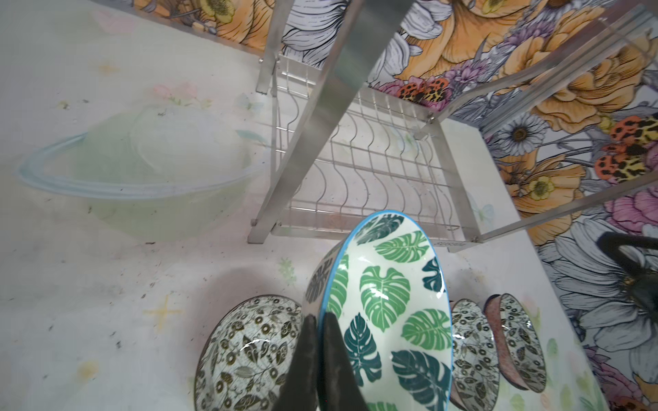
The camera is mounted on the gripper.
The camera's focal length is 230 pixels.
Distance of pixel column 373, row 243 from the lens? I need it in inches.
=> 6
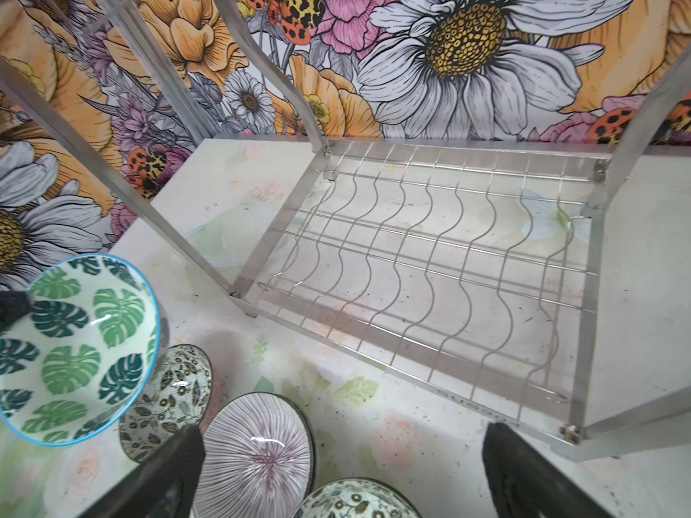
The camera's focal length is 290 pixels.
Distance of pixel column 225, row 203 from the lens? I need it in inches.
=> 23
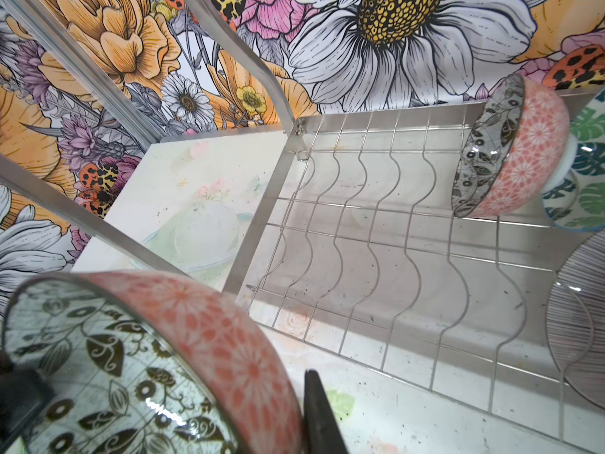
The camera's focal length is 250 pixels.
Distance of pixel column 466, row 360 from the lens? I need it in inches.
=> 9
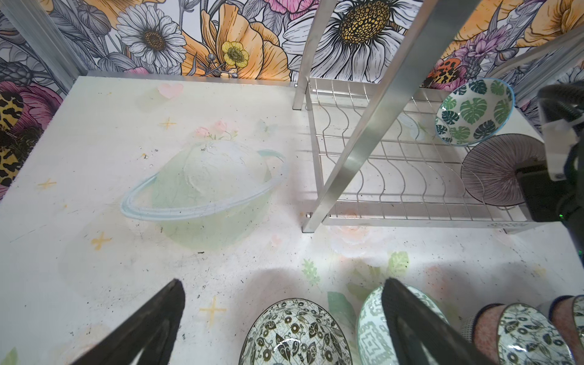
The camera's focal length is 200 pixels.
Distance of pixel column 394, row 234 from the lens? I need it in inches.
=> 14
